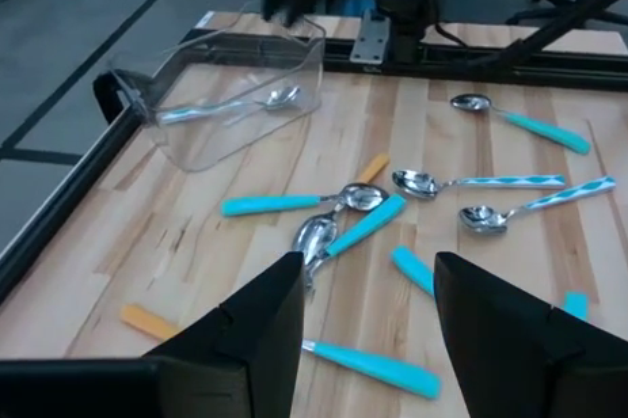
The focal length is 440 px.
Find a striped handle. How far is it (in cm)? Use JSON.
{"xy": [601, 185], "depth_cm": 50.4}
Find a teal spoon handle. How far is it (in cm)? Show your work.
Location: (399, 373)
Edges: (316, 342), (440, 389)
Size in pixels = √((440 − 316)² + (389 − 342)²) = 133 px
True size ≈ 11.1 cm
Distance = focal length × true size ÷ size in pixels = 440 × 11.1 ÷ 133 = 36.7 cm
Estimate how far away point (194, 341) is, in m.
0.063
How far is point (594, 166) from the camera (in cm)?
53.7
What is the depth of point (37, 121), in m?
2.038
